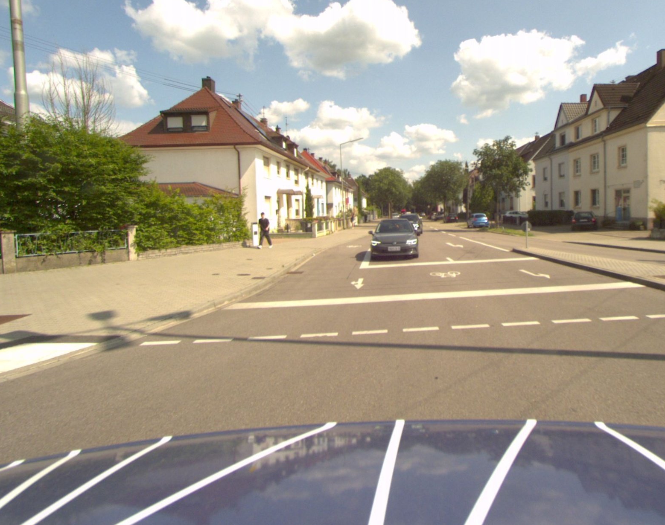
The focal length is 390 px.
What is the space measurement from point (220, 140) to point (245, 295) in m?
19.8

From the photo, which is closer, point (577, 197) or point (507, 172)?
point (507, 172)

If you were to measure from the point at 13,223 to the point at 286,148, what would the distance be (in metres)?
24.5

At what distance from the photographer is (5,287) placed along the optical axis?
11.6 meters

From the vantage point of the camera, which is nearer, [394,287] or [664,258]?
[394,287]

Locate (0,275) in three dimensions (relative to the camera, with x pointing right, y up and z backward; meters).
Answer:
(-9.18, -0.27, -12.99)

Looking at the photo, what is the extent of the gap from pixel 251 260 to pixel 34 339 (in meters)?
8.82

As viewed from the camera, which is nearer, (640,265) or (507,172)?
(640,265)

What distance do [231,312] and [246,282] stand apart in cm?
284

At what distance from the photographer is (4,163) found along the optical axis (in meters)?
12.2

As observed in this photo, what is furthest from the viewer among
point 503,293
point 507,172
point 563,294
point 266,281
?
point 507,172

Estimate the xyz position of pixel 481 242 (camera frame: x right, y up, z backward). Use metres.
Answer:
(7.86, 1.00, -19.25)

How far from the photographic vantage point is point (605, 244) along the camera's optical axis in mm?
16210

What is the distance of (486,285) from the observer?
28.3 feet

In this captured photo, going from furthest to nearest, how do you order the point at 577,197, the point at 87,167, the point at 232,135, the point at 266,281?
the point at 577,197, the point at 232,135, the point at 87,167, the point at 266,281

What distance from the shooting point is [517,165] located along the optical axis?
29.3 m

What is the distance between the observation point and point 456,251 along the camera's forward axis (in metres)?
15.9

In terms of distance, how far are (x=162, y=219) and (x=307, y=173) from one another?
86.3 ft

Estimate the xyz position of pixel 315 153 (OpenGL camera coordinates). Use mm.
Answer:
(-2454, 18508, -65729)

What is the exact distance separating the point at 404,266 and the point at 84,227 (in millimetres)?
10681

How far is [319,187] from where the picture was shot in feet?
152

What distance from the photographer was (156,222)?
52.6 feet

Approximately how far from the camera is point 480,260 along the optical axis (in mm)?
12711
